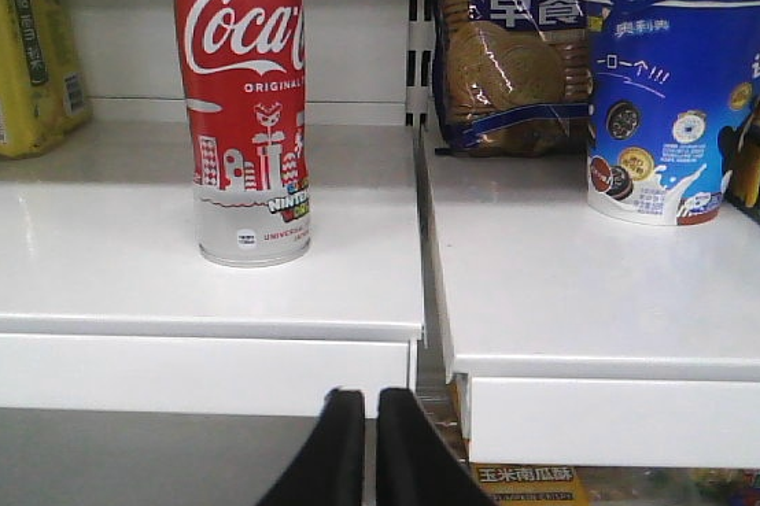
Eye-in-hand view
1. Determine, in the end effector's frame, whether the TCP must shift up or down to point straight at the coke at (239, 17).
up
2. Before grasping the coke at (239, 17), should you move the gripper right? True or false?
false
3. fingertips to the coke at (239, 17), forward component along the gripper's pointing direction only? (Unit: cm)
17.2 cm
